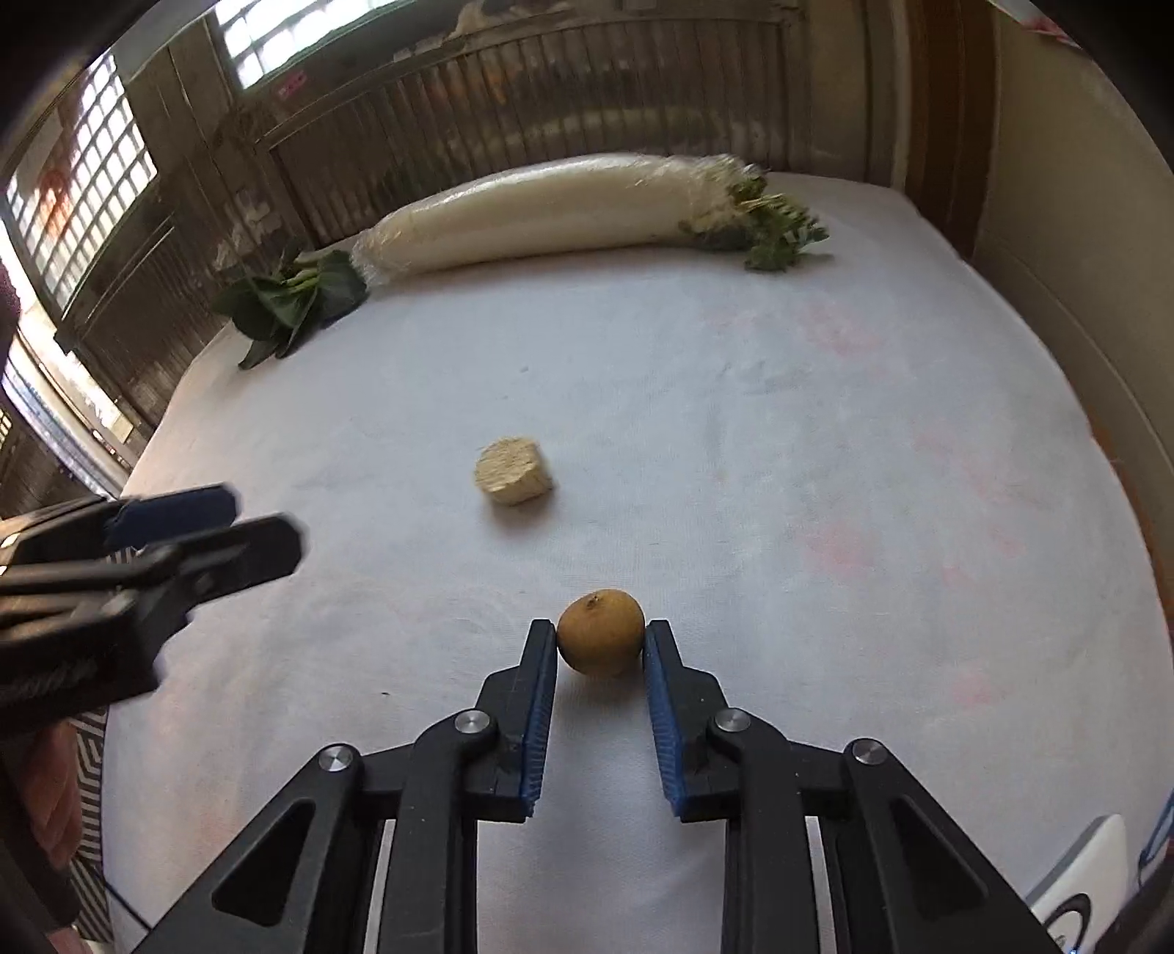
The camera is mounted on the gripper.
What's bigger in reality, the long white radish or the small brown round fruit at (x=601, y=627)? The long white radish.
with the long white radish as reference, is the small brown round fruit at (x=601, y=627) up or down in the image Down.
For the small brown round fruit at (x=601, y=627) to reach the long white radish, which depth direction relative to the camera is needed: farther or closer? Farther.
